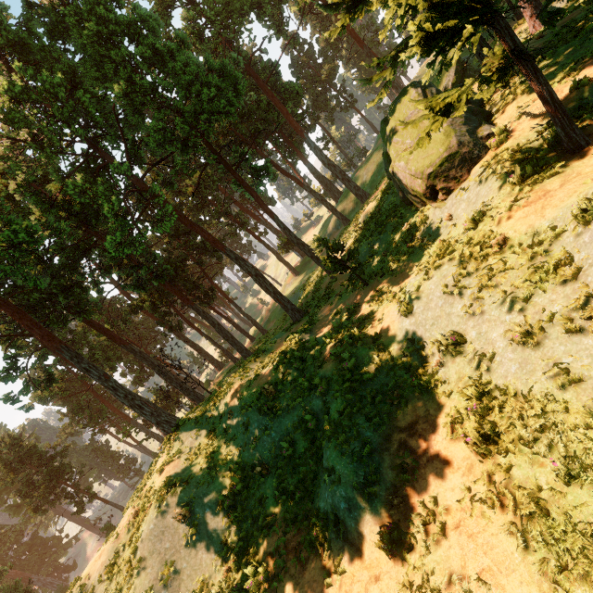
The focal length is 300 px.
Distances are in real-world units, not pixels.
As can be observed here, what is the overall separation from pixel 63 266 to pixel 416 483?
2890 cm

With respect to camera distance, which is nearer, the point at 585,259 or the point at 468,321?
the point at 585,259

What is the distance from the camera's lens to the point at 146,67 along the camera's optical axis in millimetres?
15961

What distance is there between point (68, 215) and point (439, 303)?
25.1m

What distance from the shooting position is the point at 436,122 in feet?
25.3

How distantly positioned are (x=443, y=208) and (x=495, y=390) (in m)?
7.66

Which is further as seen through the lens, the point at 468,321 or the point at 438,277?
the point at 438,277

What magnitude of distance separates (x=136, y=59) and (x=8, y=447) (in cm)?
5304

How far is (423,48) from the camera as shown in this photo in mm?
6172

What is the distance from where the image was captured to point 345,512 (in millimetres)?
7336

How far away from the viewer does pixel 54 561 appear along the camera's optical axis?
58719mm

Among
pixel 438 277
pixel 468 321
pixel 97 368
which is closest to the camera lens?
pixel 468 321

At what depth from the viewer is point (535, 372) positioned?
18.4 ft

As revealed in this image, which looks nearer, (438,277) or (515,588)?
(515,588)

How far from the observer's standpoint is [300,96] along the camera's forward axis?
38625 millimetres

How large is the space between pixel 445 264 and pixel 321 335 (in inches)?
313

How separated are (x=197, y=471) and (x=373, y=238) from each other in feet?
48.0

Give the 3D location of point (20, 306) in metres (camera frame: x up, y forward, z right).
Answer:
(-0.91, 27.81, -25.86)

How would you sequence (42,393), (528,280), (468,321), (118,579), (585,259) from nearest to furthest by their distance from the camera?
(585,259) → (528,280) → (468,321) → (118,579) → (42,393)

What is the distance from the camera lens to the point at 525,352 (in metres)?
5.83

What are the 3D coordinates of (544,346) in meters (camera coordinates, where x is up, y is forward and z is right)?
(-0.93, 5.56, 4.65)

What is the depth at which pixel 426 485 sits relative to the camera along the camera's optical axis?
6480 mm

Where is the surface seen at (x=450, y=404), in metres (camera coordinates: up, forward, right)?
(-2.59, 7.12, 3.71)
